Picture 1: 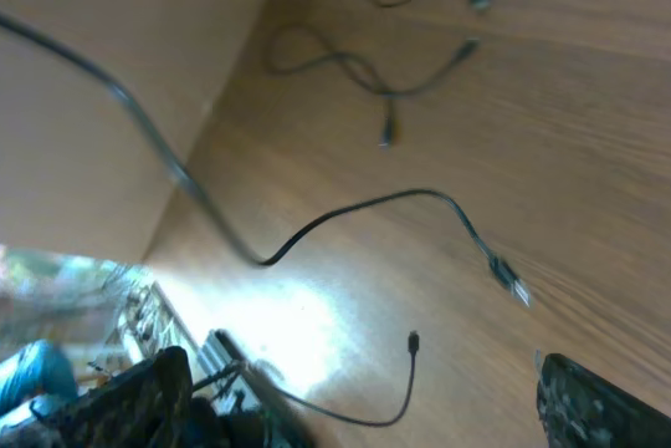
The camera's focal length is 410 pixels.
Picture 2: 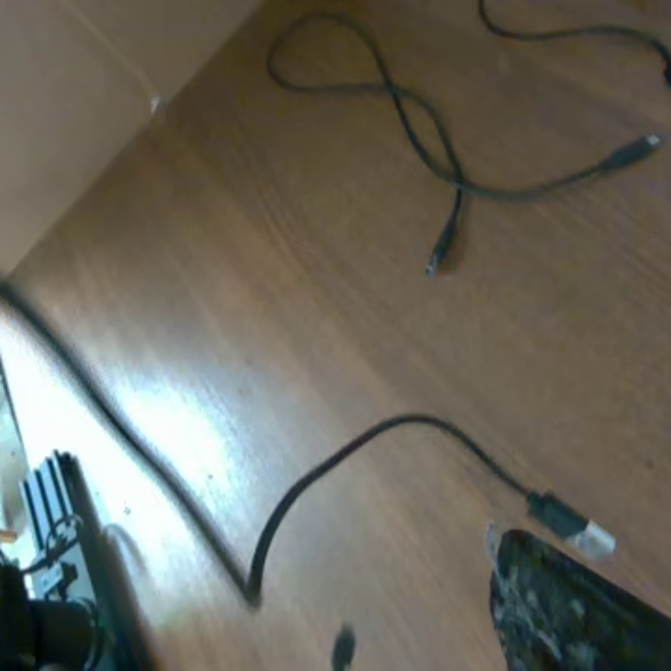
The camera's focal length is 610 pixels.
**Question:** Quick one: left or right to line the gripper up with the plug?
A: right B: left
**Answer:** A

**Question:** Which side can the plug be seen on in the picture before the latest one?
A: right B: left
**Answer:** A

